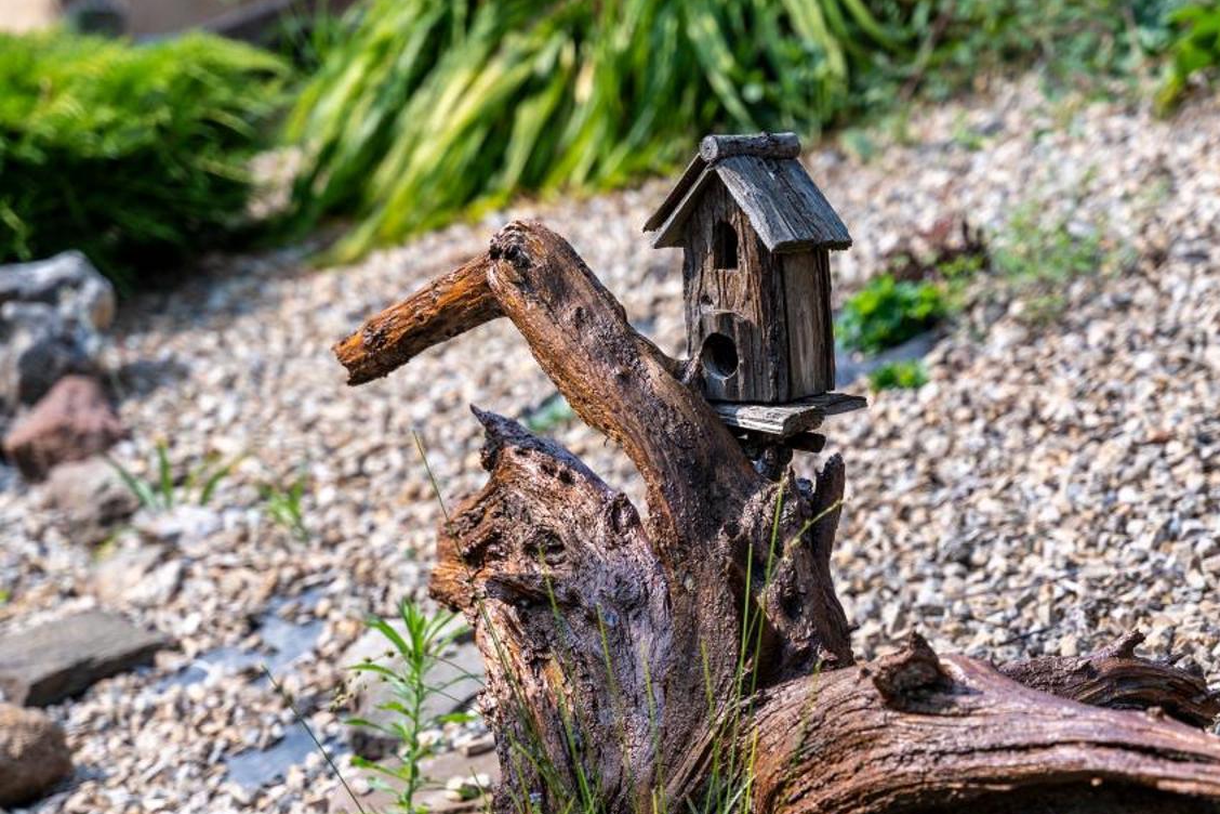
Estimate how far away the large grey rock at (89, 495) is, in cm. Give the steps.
Edges: (58, 465), (108, 536)
Real span ≈ 25.3 cm
Span in the image = √((108 - 58)² + (536 - 465)²) = 87 px
Focal length ≈ 2030 px
Depth = focal length × real span / span in the image = 2030 × 25.3 / 87 = 590.3 cm
